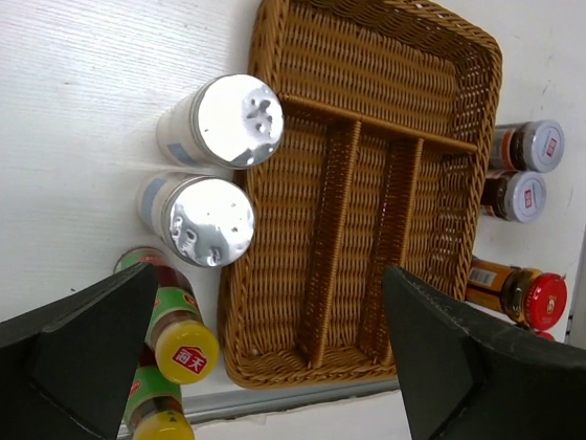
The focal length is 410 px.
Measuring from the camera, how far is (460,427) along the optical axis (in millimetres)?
83

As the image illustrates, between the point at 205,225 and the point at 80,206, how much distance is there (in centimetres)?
16.5

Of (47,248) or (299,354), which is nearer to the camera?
(47,248)

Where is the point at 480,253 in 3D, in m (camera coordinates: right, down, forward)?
(0.271, 0.048, 0.598)

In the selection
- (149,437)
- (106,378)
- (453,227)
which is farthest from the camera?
(453,227)

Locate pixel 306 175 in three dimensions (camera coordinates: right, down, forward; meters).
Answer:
(0.014, -0.048, 0.445)

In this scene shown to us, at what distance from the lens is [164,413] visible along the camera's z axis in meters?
0.225

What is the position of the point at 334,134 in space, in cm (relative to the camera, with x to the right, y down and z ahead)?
(4.3, -9.0, 43.7)

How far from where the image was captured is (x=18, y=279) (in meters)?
0.336

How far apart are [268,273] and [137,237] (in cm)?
13.9

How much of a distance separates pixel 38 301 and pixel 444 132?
0.483 meters

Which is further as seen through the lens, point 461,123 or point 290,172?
point 461,123

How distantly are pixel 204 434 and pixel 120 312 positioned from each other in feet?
1.220

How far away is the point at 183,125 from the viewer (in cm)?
27.1

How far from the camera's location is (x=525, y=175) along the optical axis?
47.5 cm

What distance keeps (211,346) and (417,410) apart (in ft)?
0.450

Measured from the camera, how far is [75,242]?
0.353 metres

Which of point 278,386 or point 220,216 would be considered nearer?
point 220,216

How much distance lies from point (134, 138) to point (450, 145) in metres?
0.331

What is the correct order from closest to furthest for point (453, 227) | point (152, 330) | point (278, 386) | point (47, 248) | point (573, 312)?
point (152, 330), point (47, 248), point (278, 386), point (453, 227), point (573, 312)

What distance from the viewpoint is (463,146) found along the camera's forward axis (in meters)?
0.467

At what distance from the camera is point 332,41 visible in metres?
0.437

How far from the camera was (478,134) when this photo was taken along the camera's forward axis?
485mm
